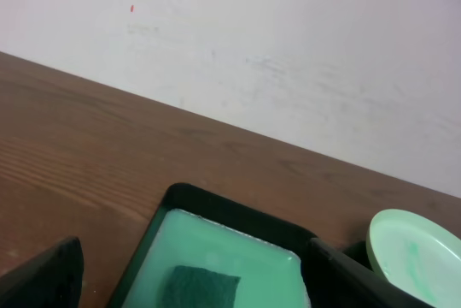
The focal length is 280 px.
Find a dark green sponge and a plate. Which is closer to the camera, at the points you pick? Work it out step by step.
Dark green sponge: at (200, 287), depth ≈ 23.2 cm
Plate: at (416, 251), depth ≈ 36.8 cm
Compare the depths: 23.2 < 36.8
Answer: dark green sponge
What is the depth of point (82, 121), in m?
0.45
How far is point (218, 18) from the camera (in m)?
0.52
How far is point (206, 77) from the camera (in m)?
0.57
